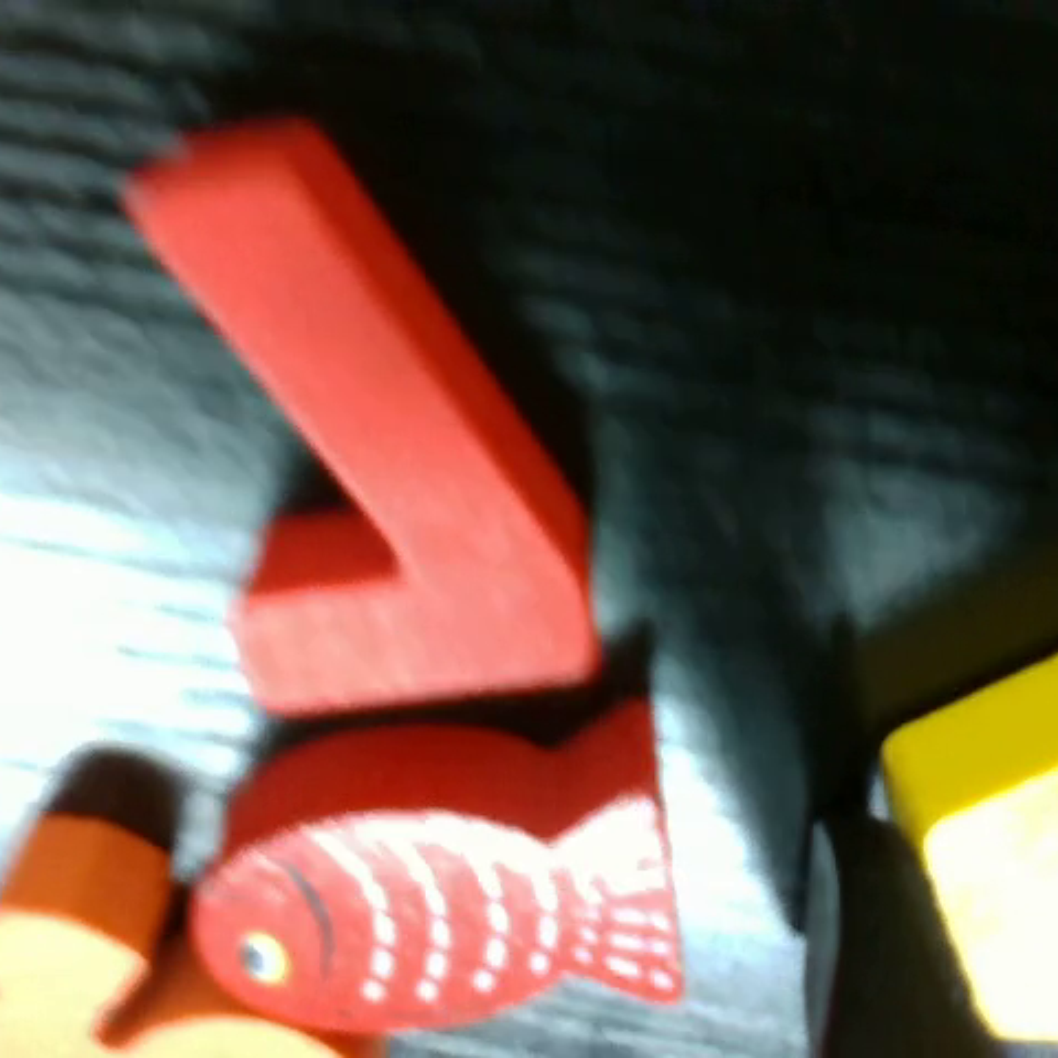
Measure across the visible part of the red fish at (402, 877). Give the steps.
Physical span ≈ 3.9 cm
Edges: (190, 902), (667, 846)
Span in the image = √((667 - 190)² + (902 - 846)²) = 480 px
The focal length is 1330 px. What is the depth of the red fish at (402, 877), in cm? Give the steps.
Depth = focal length × physical span / span in the image = 1330 × 3.9 / 480 = 10.8 cm
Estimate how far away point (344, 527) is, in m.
0.10
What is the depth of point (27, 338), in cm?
9.5
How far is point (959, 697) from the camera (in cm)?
11.2
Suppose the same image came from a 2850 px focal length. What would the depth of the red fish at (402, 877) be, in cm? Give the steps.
Depth = focal length × physical span / span in the image = 2850 × 3.9 / 480 = 23.2 cm
